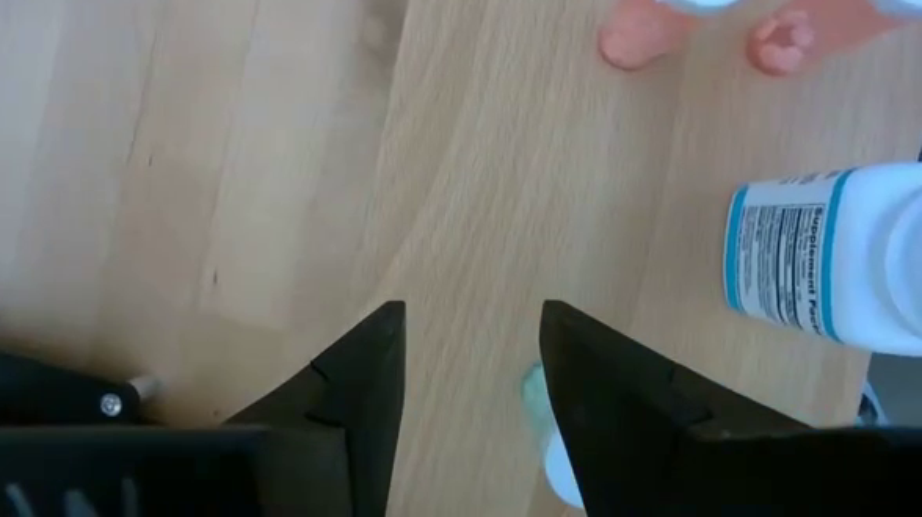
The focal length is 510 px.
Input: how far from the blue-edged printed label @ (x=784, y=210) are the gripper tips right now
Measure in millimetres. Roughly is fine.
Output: About 114 mm from the blue-edged printed label.
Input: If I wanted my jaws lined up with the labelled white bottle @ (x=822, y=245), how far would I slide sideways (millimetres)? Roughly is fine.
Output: About 99 mm to the right.
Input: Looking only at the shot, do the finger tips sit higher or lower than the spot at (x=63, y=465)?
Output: The finger tips are higher in the shot.
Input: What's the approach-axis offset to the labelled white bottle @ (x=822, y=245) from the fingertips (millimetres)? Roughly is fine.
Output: Still 33 mm.
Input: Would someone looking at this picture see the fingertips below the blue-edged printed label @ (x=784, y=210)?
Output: Yes.
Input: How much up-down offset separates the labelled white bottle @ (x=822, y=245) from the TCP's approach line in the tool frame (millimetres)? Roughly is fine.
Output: I'd say 7 mm up.
